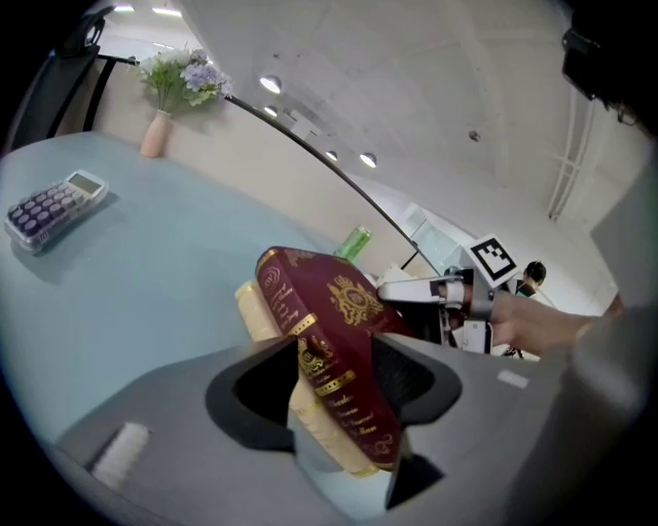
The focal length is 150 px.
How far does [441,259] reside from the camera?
427.7 cm

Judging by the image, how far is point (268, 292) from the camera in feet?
0.451

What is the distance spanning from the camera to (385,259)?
0.971m

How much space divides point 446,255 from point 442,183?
7.455 ft

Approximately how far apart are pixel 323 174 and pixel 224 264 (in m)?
0.472

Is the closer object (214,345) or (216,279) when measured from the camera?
(214,345)

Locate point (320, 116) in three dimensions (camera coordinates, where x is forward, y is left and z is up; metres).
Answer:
(4.066, 0.400, 4.822)

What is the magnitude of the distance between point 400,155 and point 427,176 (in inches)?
42.27

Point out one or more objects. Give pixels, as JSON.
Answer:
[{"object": "book", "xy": [334, 338]}, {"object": "calculator", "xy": [58, 204]}]

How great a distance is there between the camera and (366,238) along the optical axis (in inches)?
17.72

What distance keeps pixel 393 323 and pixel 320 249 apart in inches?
14.67

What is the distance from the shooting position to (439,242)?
4.415 metres

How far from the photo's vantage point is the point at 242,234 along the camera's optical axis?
0.949ft

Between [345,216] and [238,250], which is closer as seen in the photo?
[238,250]

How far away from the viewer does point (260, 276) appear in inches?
5.90

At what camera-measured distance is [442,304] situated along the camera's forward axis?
0.560 ft

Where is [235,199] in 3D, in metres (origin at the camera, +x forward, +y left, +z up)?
(0.388, 0.277, 0.175)

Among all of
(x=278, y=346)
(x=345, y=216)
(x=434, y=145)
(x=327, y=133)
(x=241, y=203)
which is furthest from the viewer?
(x=327, y=133)
